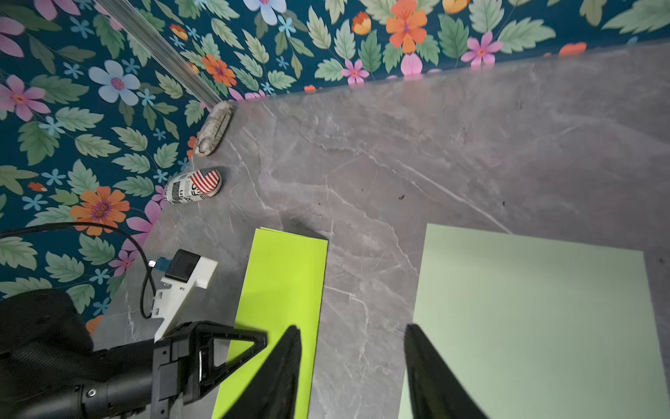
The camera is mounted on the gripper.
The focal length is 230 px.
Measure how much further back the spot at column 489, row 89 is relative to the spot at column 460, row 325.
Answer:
about 0.124 m
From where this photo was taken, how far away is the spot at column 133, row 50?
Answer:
about 0.574 m
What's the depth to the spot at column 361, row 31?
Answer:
about 0.446 m
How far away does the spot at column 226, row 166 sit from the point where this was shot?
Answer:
about 0.563 m
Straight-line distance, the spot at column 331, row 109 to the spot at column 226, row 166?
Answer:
about 0.283 m
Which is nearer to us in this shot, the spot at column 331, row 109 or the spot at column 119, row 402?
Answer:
the spot at column 119, row 402
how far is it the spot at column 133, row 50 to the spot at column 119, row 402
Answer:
about 0.709 m
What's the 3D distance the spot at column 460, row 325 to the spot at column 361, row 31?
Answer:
about 0.479 m
